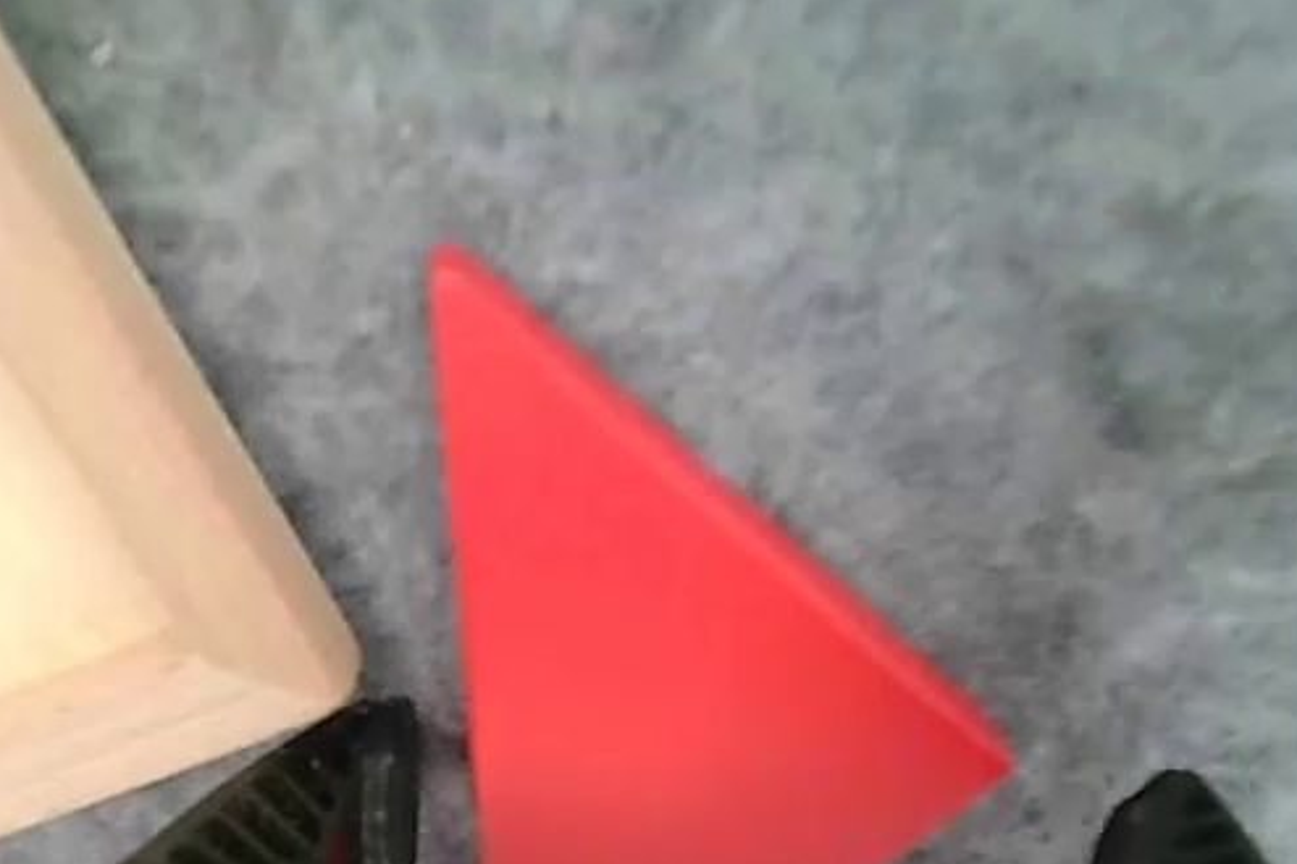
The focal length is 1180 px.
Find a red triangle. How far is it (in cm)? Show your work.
Location: (712, 741)
Opposite edges: (469, 682), (903, 643)
Size in the image = sqrt((903 - 469)**2 + (682 - 643)**2) = 436 px
Physical size ~ 3.9 cm
Depth = focal length * physical size / size in the image = 1180 * 3.9 / 436 = 10.6 cm
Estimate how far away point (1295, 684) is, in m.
0.112
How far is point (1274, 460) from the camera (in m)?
0.102
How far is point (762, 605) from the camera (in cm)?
10.3
